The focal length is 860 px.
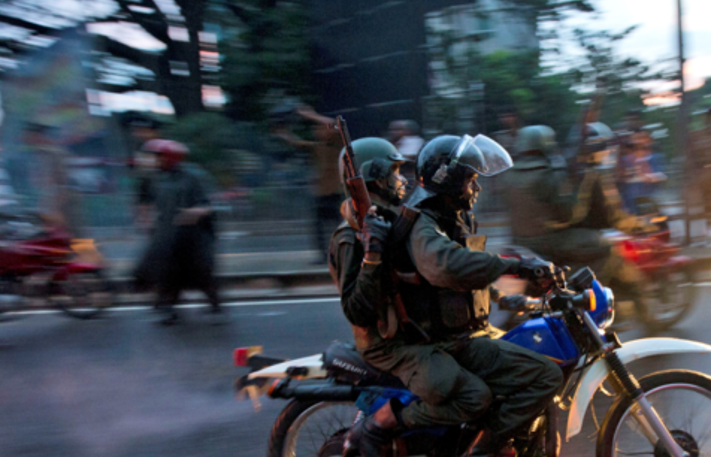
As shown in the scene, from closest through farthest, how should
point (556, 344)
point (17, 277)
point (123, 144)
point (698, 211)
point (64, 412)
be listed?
point (556, 344) → point (64, 412) → point (17, 277) → point (698, 211) → point (123, 144)

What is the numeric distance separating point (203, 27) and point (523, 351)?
1421cm

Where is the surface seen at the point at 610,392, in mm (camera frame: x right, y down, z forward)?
(1012, 651, 3325)

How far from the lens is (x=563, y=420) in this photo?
3.28m

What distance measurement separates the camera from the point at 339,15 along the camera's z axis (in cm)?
1339

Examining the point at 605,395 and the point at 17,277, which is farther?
the point at 17,277

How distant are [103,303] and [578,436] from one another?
584cm

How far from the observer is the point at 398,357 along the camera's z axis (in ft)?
10.6

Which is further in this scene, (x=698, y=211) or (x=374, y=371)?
(x=698, y=211)

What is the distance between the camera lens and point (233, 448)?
4.68 m

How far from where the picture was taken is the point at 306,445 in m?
3.56

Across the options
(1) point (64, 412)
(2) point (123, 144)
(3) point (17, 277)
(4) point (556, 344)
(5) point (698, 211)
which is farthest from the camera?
(2) point (123, 144)

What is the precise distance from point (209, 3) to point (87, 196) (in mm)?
6023

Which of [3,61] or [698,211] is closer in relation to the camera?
[698,211]

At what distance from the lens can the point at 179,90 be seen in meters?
16.9

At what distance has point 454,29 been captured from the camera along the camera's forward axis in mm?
13412

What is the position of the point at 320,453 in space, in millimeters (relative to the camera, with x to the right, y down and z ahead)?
(-141, 924, 3544)

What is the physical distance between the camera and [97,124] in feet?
41.8

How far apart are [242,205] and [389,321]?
903 centimetres

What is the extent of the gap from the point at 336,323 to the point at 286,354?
114cm

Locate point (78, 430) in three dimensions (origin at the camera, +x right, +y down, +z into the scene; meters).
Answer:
(-1.62, 1.19, 5.20)

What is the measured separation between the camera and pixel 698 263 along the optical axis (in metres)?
9.83

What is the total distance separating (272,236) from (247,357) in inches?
316
